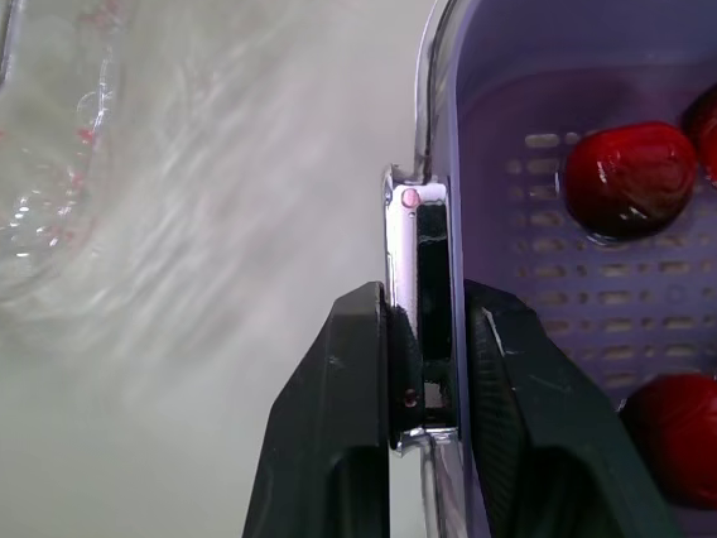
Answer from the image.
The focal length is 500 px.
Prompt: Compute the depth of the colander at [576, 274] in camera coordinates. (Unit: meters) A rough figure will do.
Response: 0.14

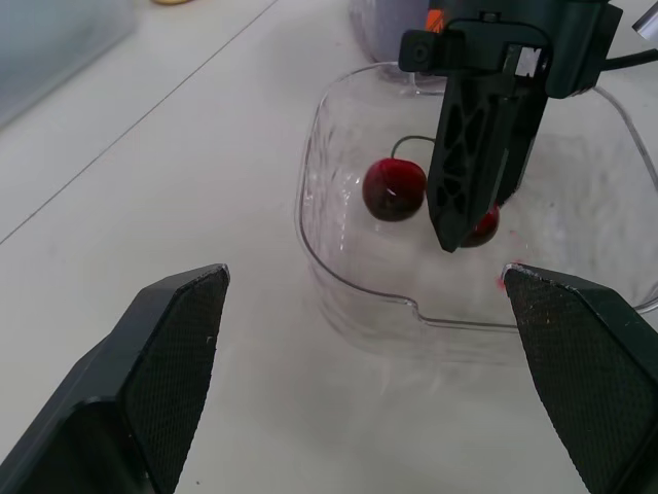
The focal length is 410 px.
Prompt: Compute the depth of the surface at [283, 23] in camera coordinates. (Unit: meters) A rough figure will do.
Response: 0.40

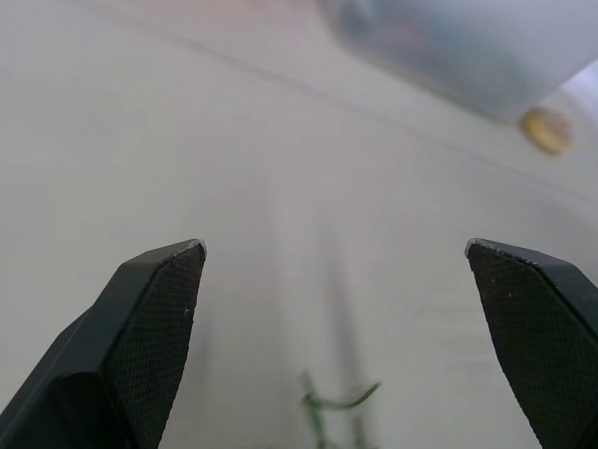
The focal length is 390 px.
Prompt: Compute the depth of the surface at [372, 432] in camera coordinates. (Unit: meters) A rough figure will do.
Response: 0.19

